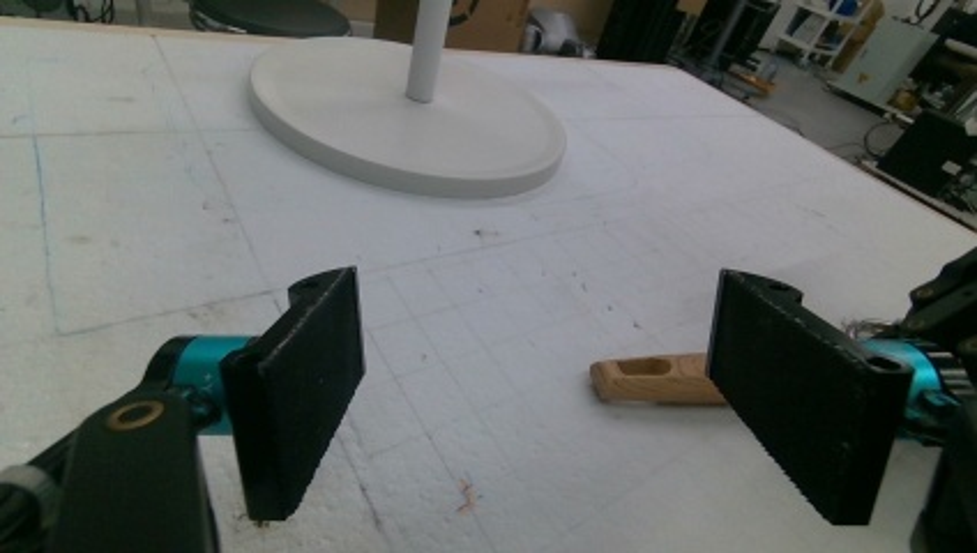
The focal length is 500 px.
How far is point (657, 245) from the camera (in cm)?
29.7
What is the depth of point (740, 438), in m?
0.198
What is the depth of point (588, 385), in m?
0.198
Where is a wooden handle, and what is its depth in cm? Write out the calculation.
Position in the image: (650, 379)
Edges: (657, 355), (657, 402)
Span in the image = 402 - 355 = 47 px
Actual span: about 1.8 cm
Depth = focal length * actual span / span in the image = 500 * 1.8 / 47 = 19.1 cm
